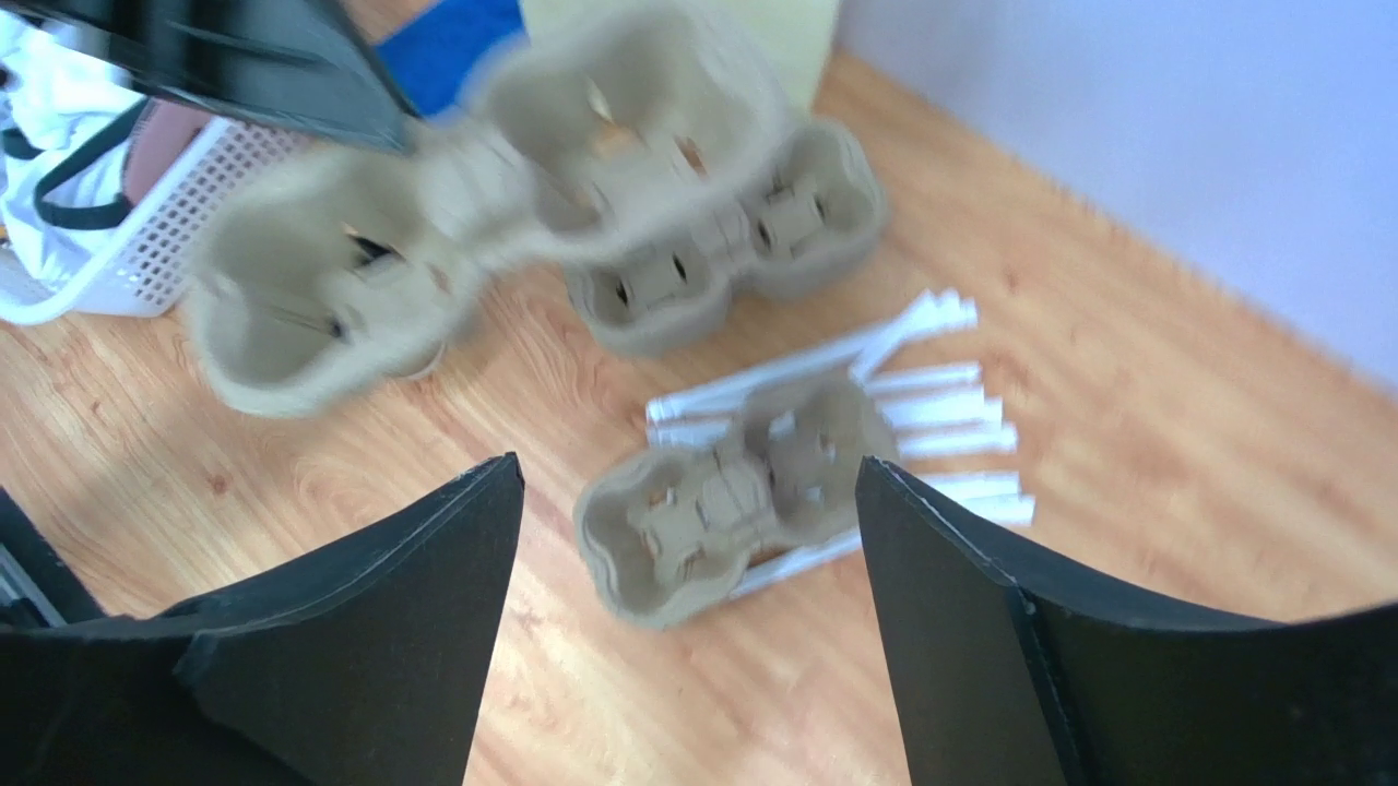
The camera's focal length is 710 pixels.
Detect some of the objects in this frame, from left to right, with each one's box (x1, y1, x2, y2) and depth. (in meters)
1. white plastic basket: [0, 118, 309, 325]; 0.515 m
2. white cloth: [0, 12, 141, 289]; 0.536 m
3. white plastic stick: [647, 291, 976, 422]; 0.513 m
4. white plastic stick: [648, 419, 730, 448]; 0.507 m
5. white plastic stick: [730, 527, 862, 599]; 0.479 m
6. white plastic stick: [849, 290, 940, 385]; 0.513 m
7. white plastic stick: [865, 361, 981, 397]; 0.505 m
8. white plastic stick: [879, 389, 1003, 431]; 0.497 m
9. white plastic stick: [899, 425, 1018, 460]; 0.490 m

